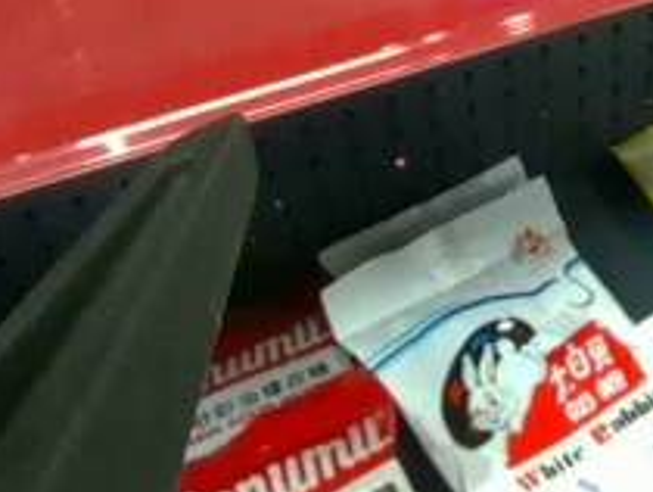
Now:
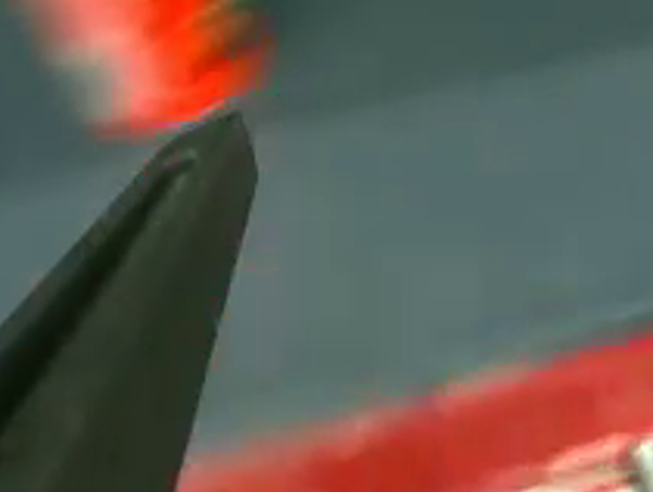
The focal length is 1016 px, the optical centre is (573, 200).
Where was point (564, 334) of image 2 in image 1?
out of view
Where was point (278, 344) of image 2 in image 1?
out of view
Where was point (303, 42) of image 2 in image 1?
out of view
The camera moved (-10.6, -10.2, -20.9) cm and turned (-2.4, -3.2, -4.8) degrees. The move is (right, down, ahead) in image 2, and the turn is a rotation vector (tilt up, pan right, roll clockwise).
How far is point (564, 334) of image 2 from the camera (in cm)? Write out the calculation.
In image 1: out of view, so can't triangulate
Estimated depth ≈ 35.0 cm
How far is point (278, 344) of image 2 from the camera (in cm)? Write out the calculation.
In image 1: out of view, so can't triangulate
Estimated depth ≈ 35.0 cm
